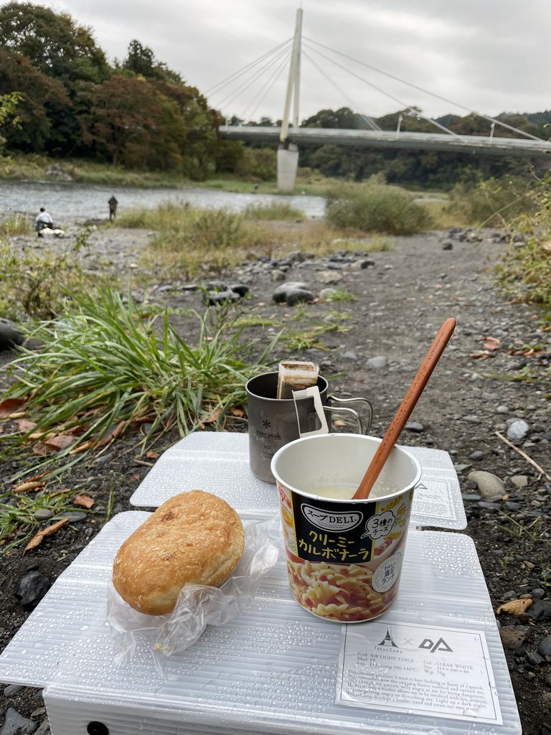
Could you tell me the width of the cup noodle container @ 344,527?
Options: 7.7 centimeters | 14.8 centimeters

7.7 centimeters

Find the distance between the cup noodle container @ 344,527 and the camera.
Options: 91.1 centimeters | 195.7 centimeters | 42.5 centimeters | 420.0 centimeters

42.5 centimeters

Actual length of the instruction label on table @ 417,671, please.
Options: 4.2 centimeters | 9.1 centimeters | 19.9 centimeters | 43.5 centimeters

9.1 centimeters

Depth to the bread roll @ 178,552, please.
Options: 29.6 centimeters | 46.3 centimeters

46.3 centimeters

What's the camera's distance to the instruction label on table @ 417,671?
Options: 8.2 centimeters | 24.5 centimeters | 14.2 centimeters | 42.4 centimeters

42.4 centimeters

